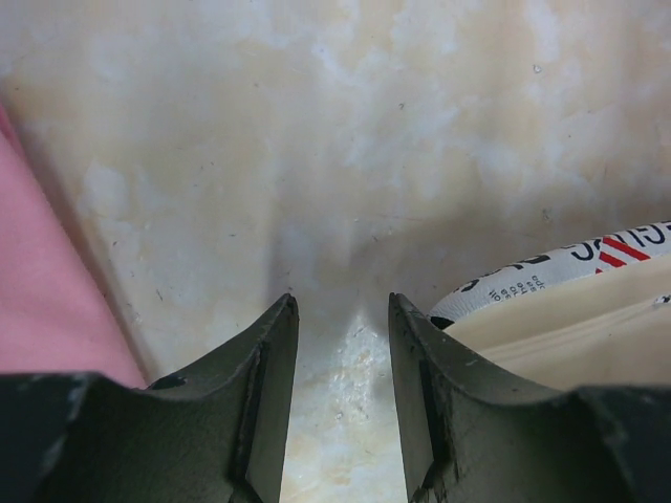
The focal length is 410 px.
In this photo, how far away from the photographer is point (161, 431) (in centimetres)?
4.7

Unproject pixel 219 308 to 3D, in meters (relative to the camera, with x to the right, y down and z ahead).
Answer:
(-0.043, 0.020, 0.146)

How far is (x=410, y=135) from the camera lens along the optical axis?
157 mm

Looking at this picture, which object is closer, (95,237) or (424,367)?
(424,367)

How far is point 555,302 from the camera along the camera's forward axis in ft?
0.577

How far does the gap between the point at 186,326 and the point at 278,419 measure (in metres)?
0.056

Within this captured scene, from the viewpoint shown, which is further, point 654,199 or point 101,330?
point 654,199

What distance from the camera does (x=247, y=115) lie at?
0.139 metres

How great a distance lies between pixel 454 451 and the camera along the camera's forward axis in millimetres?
62

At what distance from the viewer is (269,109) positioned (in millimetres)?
141

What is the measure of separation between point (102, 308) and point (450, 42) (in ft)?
0.509

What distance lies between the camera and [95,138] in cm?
12.7

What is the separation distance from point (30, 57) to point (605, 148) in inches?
8.74

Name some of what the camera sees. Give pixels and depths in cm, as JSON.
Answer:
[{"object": "table", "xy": [367, 157], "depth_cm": 15.3}]

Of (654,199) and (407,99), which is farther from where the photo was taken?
(654,199)

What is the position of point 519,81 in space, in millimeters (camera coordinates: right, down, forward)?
(73, -70, 167)

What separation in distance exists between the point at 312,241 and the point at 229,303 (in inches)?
1.48

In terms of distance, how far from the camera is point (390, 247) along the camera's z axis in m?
0.161
